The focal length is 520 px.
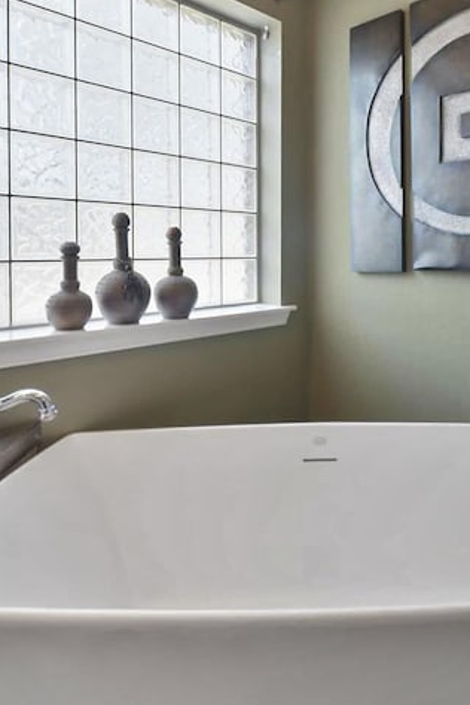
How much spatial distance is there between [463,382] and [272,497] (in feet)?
2.39

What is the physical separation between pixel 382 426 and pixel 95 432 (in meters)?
0.85

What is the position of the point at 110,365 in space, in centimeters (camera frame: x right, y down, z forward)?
(-36, 2, 169)

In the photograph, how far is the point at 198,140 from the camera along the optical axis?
1976 millimetres

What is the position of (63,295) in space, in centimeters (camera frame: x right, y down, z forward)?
(-48, -18, 159)

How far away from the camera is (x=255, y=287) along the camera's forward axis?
2.21 m

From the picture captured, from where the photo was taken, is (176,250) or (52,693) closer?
(52,693)

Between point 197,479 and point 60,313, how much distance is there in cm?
62

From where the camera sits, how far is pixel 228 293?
217 centimetres

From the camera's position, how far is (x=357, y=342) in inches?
79.0

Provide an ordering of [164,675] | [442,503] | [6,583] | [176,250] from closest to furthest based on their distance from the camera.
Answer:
[164,675], [6,583], [442,503], [176,250]

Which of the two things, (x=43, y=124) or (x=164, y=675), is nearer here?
(x=164, y=675)

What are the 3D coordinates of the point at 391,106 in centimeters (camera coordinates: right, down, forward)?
(57, -90, 169)

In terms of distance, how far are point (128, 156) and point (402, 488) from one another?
141cm

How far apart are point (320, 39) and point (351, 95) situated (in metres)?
0.33

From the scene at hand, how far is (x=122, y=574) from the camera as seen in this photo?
5.04ft

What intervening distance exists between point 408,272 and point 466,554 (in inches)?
35.6

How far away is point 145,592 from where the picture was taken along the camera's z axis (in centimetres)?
157

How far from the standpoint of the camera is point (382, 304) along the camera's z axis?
1886 millimetres

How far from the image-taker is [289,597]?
1603 mm

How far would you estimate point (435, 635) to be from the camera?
736mm

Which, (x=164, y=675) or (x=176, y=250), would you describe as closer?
(x=164, y=675)

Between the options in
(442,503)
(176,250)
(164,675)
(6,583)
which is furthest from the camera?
(176,250)
